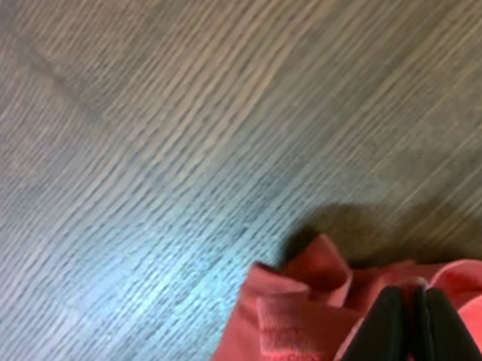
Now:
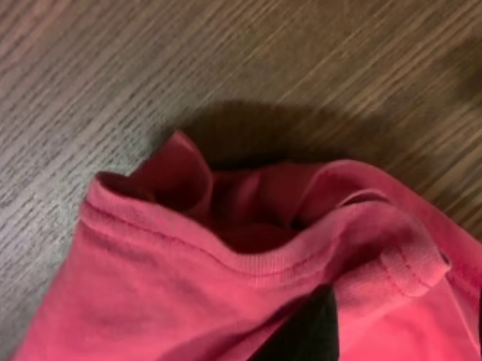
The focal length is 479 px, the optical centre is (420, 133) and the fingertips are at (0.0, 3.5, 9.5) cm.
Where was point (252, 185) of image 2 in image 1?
[382, 283]
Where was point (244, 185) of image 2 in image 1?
[375, 284]
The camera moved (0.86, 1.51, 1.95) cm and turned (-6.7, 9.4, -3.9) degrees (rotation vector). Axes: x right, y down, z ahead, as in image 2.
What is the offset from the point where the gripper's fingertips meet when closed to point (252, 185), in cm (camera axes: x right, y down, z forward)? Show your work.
Match in image 1: (382, 283)
Lens distortion: small
With the camera's turn undone = (382, 283) rotated by (6.7, -9.4, 3.9) degrees = (295, 221)
Parallax in x = 295 - 252 = 43 px
Pixels from centre = 295 - 420 = -125 px
Depth = (focal length · move right - pixels from centre · move ahead) / parallax = (479 · 0.86 - (-125) · 1.95) / 43 = (411.94 - (-243.75)) / 43 = 655.69 / 43 = 15.2 cm
Right of the camera = (x - centre x) · depth / focal length = (252 - 420) · 15.2 / 479 = -5.3 cm
Down from the camera = (y - centre y) · depth / focal length = (185 - 133) · 15.2 / 479 = 1.7 cm
Offset = (right, down, depth) - fingertips = (-5.3, 1.7, 15.2) - (0.0, 3.5, 9.5) = (-5.3, -1.8, 5.7) cm
Between the fingers? no
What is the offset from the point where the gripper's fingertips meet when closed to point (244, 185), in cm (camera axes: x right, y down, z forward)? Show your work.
Match in image 1: (375, 284)
Lens distortion: small
With the camera's turn undone = (375, 284) rotated by (6.7, -9.4, 3.9) degrees = (288, 222)
Parallax in x = 288 - 244 = 44 px
Pixels from centre = 288 - 420 = -132 px
Depth = (focal length · move right - pixels from centre · move ahead) / parallax = (479 · 0.86 - (-132) · 1.95) / 44 = (411.94 - (-257.4)) / 44 = 669.34 / 44 = 15.2 cm
Right of the camera = (x - centre x) · depth / focal length = (244 - 420) · 15.2 / 479 = -5.6 cm
Down from the camera = (y - centre y) · depth / focal length = (185 - 133) · 15.2 / 479 = 1.7 cm
Offset = (right, down, depth) - fingertips = (-5.6, 1.7, 15.2) - (0.0, 3.5, 9.5) = (-5.6, -1.8, 5.7) cm
Between the fingers? no
